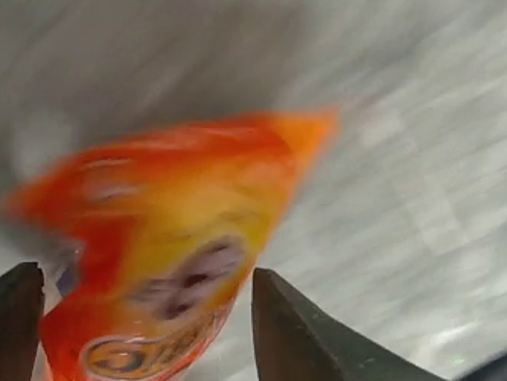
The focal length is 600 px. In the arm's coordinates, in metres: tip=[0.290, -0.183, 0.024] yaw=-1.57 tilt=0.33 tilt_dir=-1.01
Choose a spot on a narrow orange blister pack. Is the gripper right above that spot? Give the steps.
Narrow orange blister pack: pixel (142, 265)
Spot straight below the gripper: (146, 279)
Offset right in the image: about -0.004 m
Offset up in the image: about 0.022 m
Image right, in the arm's axes = (cos(yaw), sin(yaw)) = (cos(-1.57), sin(-1.57)) = (0.001, -1.000)
Image up, in the arm's axes = (-sin(yaw), cos(yaw)) = (1.000, 0.001)
Move = offset right * image right + offset up * image up = -0.004 * (0.001, -1.000) + 0.022 * (1.000, 0.001) = (0.022, 0.004) m
Target = tip + move = (0.290, -0.183) + (0.022, 0.004) = (0.312, -0.179) m
Distance to move = sqrt(0.022^2 + 0.004^2) = 0.022 m
Lined up (within 0.02 m)? 0.022 >= 0.02, so no
